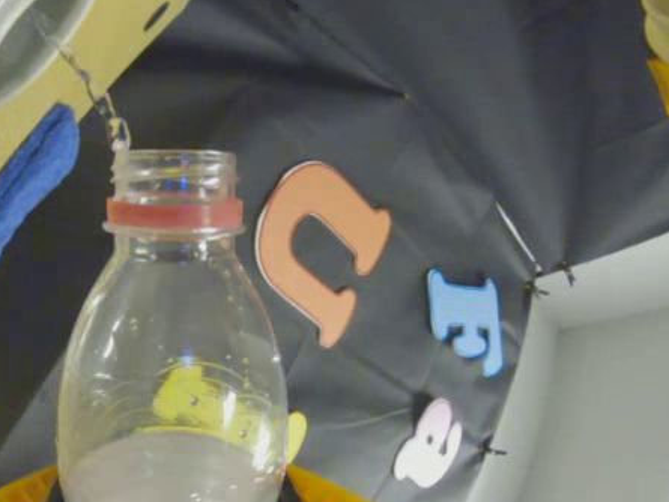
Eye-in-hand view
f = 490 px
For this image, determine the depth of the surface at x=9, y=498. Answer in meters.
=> 0.091
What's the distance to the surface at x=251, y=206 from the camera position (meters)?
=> 0.868
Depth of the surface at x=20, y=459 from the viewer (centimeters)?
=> 51.8
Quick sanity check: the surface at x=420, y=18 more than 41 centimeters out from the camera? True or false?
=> true
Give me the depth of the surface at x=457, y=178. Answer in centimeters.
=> 135.5
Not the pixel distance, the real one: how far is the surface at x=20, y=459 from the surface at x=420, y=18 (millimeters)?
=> 1198
